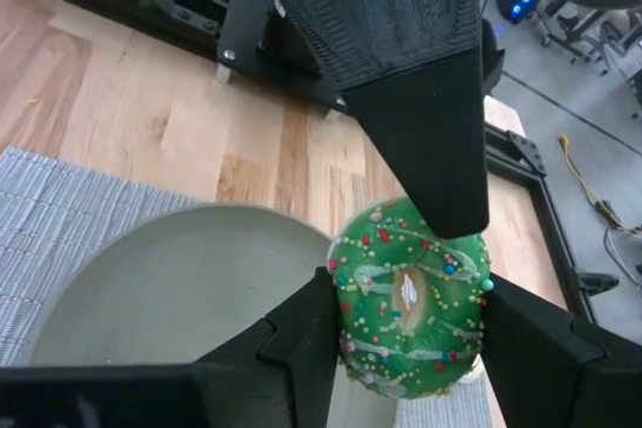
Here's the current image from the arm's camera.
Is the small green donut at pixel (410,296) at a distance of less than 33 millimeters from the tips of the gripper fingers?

yes

